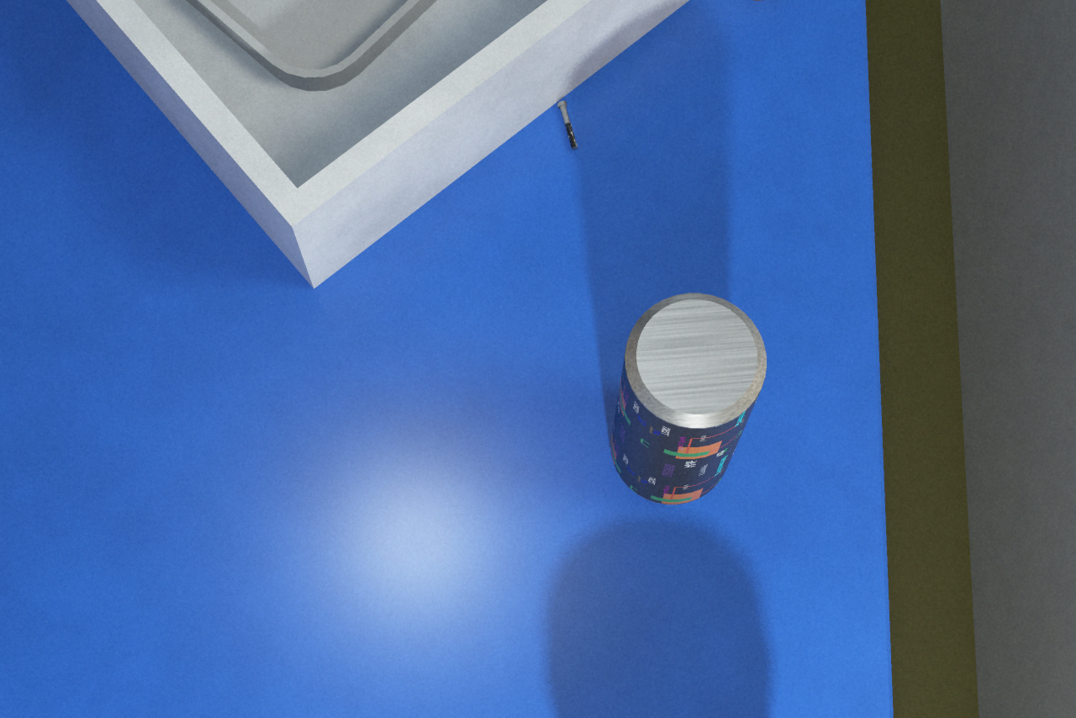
closer: the bolt seen at (567,124) or the can seen at (685,396) - The can.
true distance the can seen at (685,396) to the point at (282,29) - 31.0 cm.
the point at (119,497) rearward offset from the point at (653,414) - 12.2 cm.
